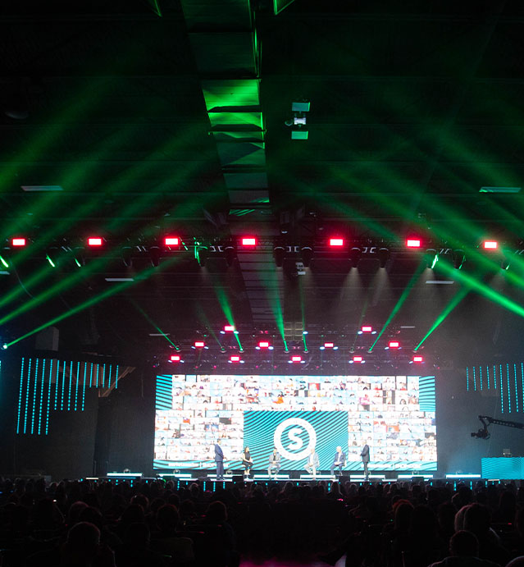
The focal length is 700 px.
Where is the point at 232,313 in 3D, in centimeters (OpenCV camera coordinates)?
(-92, 94, 2179)

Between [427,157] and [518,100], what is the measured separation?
5.97 feet

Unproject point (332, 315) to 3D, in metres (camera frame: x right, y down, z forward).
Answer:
(2.19, 0.99, 21.81)

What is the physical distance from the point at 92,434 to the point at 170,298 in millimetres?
7912

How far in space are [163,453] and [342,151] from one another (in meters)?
19.2

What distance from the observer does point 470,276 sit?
17.7 metres

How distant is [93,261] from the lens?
1654 centimetres

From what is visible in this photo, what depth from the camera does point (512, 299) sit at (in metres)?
19.6

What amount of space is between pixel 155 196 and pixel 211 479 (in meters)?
14.1

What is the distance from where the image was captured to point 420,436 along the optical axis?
27.3 meters

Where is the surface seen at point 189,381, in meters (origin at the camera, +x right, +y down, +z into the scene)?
(-2.86, 3.87, 27.84)

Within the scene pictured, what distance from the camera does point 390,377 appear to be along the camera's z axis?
90.7 feet

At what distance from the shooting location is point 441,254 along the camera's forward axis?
13.8m

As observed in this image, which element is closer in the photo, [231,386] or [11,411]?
[11,411]

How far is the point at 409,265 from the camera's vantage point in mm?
16970

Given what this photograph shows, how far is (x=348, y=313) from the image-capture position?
855 inches

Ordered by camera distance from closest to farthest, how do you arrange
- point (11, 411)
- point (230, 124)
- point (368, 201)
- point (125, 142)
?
point (230, 124)
point (125, 142)
point (368, 201)
point (11, 411)

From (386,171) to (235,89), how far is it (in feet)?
15.3

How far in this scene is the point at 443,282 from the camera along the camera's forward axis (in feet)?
61.1

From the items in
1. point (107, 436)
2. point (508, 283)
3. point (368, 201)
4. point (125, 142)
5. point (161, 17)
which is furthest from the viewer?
point (107, 436)

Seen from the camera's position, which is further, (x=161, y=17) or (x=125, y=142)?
(x=125, y=142)

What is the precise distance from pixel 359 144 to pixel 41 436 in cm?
1629

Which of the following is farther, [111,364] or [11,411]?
[111,364]
